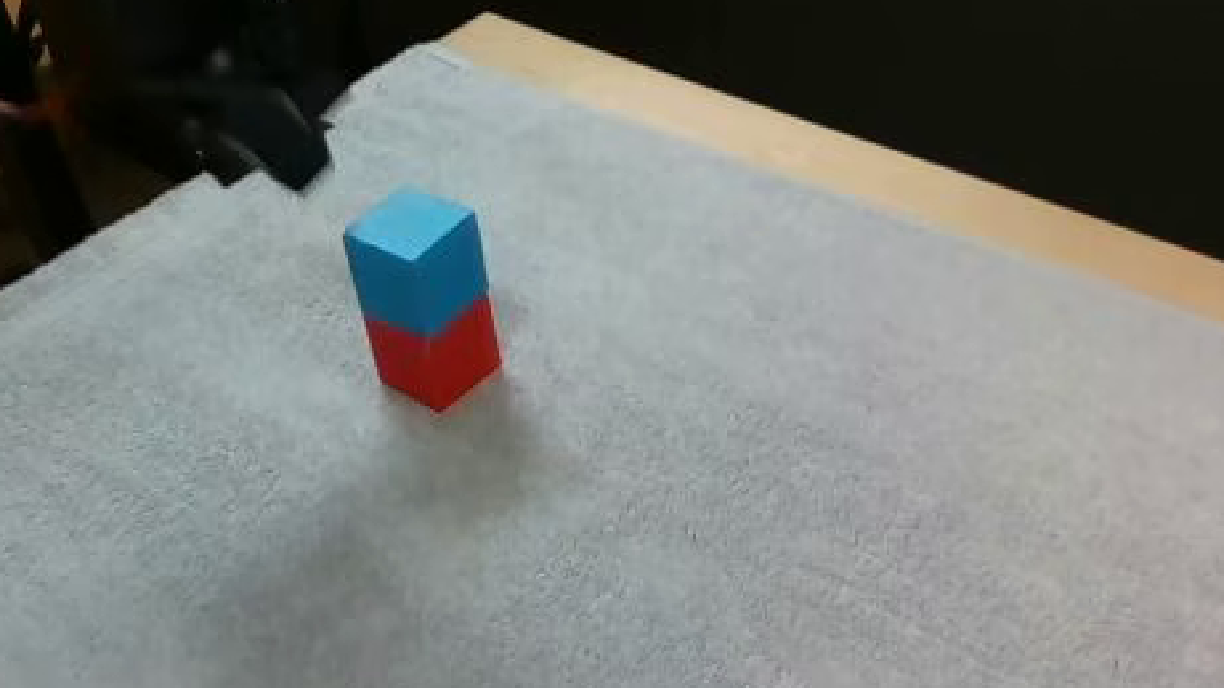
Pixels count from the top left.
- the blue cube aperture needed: 2.0 inches.
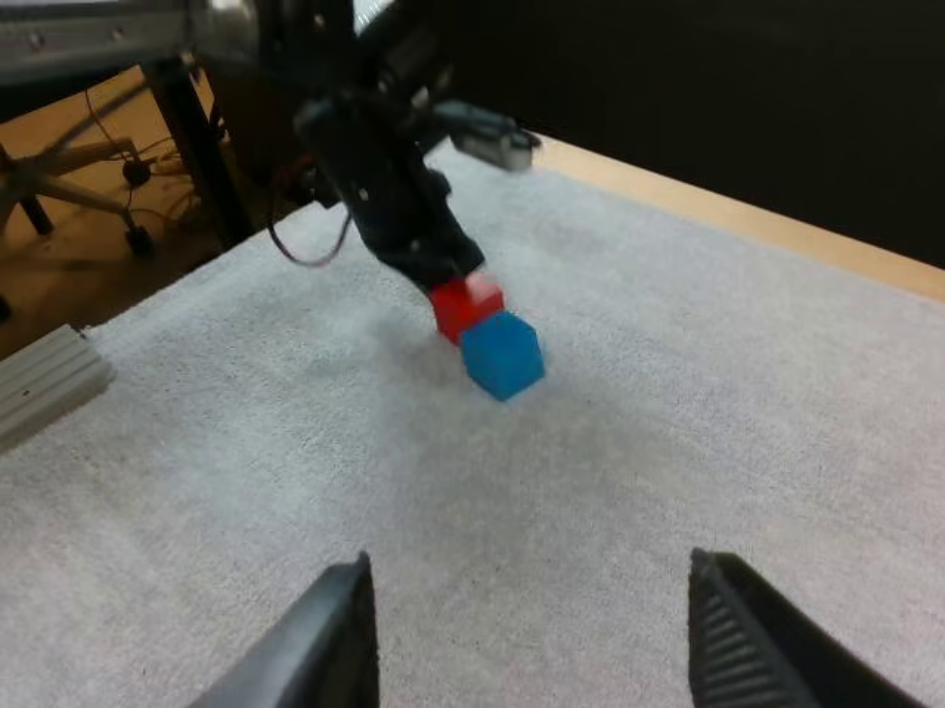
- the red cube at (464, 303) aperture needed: 1.4 inches.
